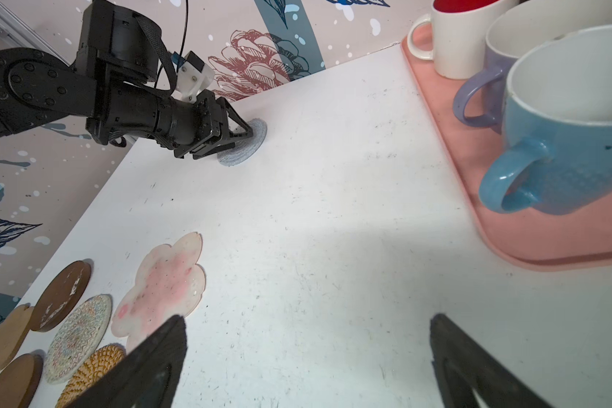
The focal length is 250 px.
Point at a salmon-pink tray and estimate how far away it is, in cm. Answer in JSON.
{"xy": [536, 250], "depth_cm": 18.8}
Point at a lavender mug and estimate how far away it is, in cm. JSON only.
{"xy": [550, 15], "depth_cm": 21.3}
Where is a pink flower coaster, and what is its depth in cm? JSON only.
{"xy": [167, 290], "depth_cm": 32.9}
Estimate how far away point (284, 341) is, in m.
0.231
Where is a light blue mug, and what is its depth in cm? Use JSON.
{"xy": [582, 85], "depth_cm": 17.0}
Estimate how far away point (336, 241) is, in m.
0.266
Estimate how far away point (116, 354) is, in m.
0.302
